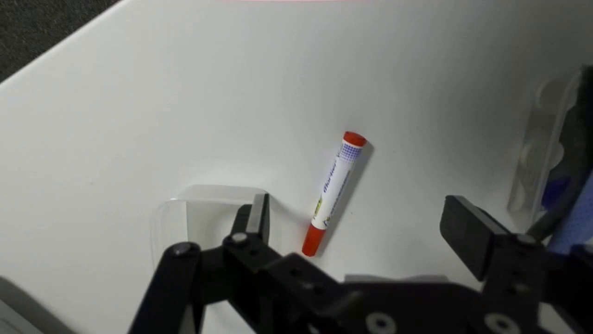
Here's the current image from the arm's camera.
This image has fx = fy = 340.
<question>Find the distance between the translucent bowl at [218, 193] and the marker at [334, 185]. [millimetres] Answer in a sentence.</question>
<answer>The 3D distance between the translucent bowl at [218, 193] and the marker at [334, 185] comes to 110 mm.</answer>
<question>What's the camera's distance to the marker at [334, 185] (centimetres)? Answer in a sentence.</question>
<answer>Looking through the camera, the marker at [334, 185] is about 31.8 cm away.</answer>
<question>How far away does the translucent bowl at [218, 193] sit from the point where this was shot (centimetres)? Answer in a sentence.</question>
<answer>Measured from the camera, the translucent bowl at [218, 193] is 32.2 cm away.</answer>
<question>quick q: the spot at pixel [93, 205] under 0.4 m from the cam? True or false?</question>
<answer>True.</answer>
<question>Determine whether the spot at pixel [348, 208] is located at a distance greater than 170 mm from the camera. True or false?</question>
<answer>True.</answer>
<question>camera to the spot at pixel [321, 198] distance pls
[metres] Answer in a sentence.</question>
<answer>Measured from the camera, the spot at pixel [321, 198] is 0.324 m away.</answer>
